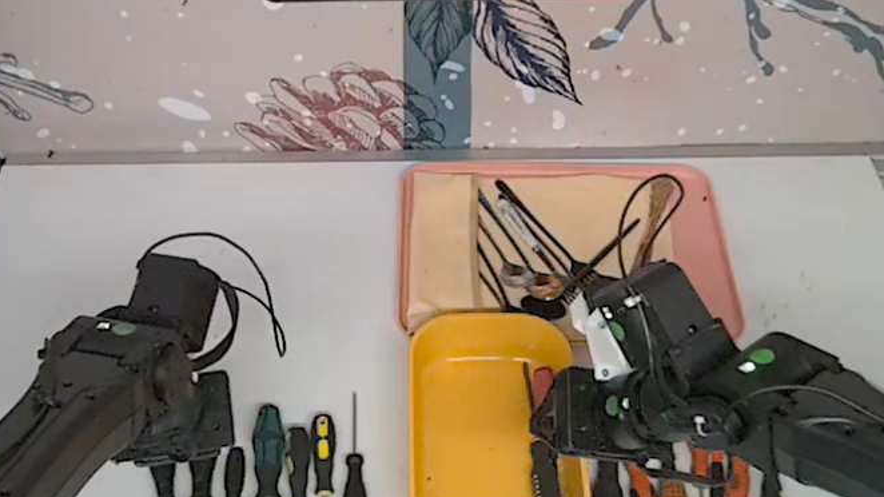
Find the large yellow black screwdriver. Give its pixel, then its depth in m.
(326, 480), 0.943 m
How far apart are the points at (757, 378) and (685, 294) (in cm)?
8.2
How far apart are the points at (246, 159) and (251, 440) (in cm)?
43.3
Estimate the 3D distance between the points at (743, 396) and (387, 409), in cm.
46.9
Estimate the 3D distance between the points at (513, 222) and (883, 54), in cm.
51.3
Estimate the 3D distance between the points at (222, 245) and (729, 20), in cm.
71.4
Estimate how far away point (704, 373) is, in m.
0.658
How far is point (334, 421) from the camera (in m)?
0.977
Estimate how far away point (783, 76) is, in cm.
122.0
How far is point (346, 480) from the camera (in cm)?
94.3
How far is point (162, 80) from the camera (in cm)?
118.1
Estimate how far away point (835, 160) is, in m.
1.225
